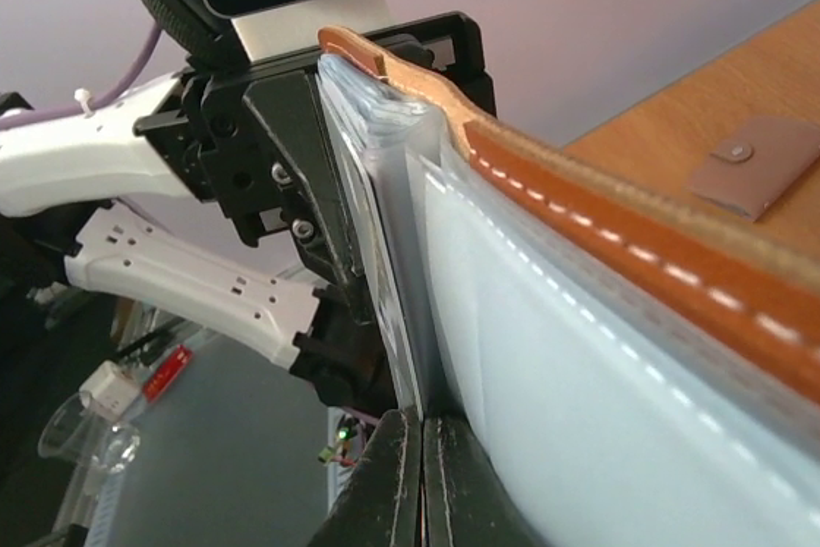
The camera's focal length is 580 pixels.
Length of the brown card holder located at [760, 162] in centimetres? 11.4
